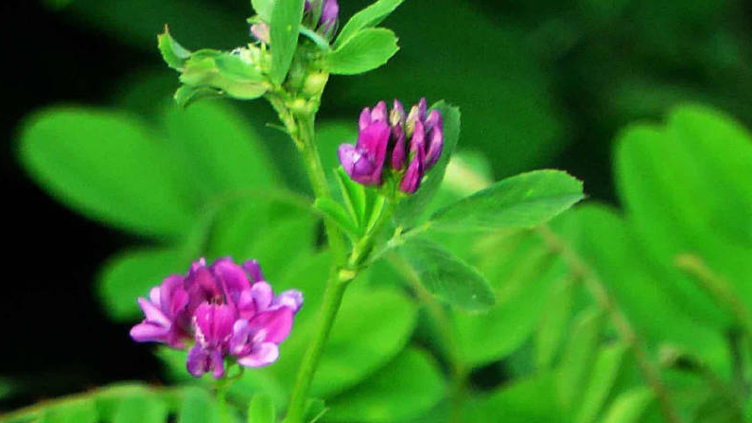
Please give distance of the thin branching stem at (661, 405) from the purple flower bud at (218, 315).
Answer: The purple flower bud at (218, 315) lies at a distance from the thin branching stem at (661, 405) of about 11.8 centimetres.
How far is the thin branching stem at (661, 405) from where the picture was taken?
Answer: From the viewpoint of this photo, the thin branching stem at (661, 405) is 34.3 centimetres away.
What's the depth of the purple flower bud at (218, 315) in this frame?
Answer: The distance between the lens and the purple flower bud at (218, 315) is 25.0 centimetres.
